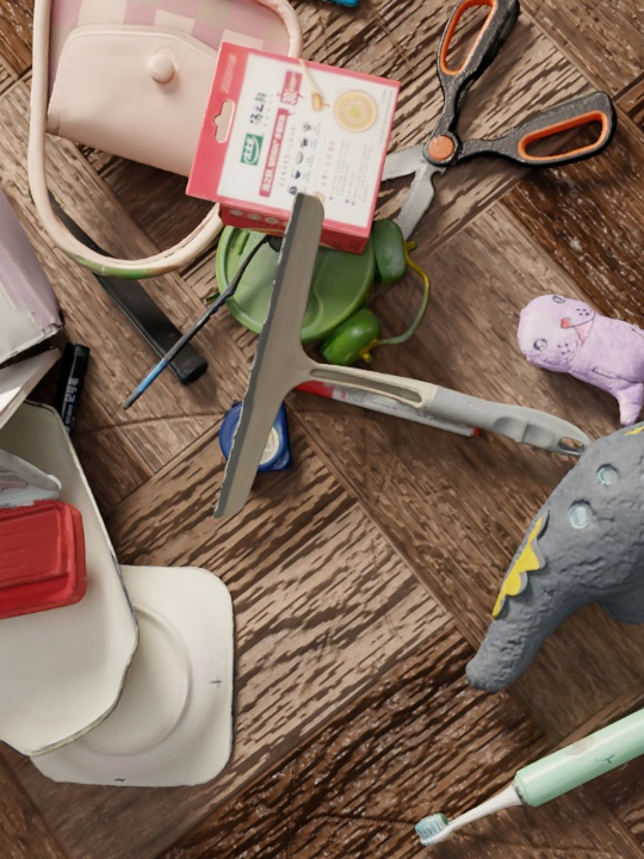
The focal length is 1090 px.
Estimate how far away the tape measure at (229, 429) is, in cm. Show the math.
Edges: (218, 436), (289, 436)
True span across the line of sight ≈ 5.4 cm
Apparent span = 289 - 218 = 71 px
Depth = focal length · true span / apparent span = 1090 · 5.4 / 71 = 82.9 cm
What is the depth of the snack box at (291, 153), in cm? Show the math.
Edges: (202, 123), (384, 165)
True span across the line of sight ≈ 12.8 cm
Apparent span = √((384 - 202)² + (165 - 123)²) = 187 px
Depth = focal length · true span / apparent span = 1090 · 12.8 / 187 = 74.6 cm
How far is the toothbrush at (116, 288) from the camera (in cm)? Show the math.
Edges: (49, 200), (200, 377)
True span across the line of sight ≈ 18.1 cm
Apparent span = √((200 - 49)² + (377 - 200)²) = 233 px
Depth = focal length · true span / apparent span = 1090 · 18.1 / 233 = 84.7 cm
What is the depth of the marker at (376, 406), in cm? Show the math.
Edges: (303, 383), (477, 431)
True span across the line of sight ≈ 13.4 cm
Apparent span = √((477 - 303)² + (431 - 383)²) = 180 px
Depth = focal length · true span / apparent span = 1090 · 13.4 / 180 = 81.1 cm
